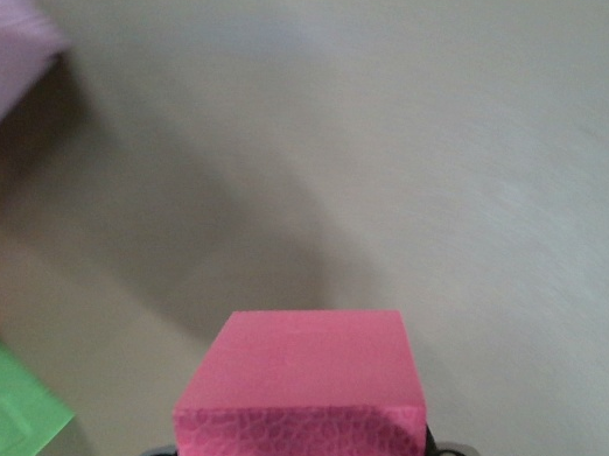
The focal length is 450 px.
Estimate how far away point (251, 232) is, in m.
0.211
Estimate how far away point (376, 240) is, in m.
0.210
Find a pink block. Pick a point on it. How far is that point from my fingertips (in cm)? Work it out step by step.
Where the fingertips would meet: at (315, 414), depth ≈ 16.4 cm
Pink block: at (300, 412), depth ≈ 9.9 cm
Ahead = object depth - fingertip depth = 9.9 - 16.4 = -6.5 cm
Right of the fingertips ≈ 0.1 cm
Down from the fingertips ≈ -2.4 cm
Straight-line distance = √(ahead² + right² + down²) = √((-6.5)² + 0.1² + (-2.4)²) = 6.9 cm
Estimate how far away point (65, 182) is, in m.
0.207
